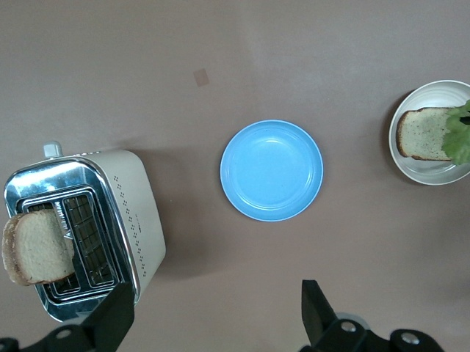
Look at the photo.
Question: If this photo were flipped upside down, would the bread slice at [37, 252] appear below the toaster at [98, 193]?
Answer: no

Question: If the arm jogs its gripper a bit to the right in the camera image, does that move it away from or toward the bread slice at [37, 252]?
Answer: away from

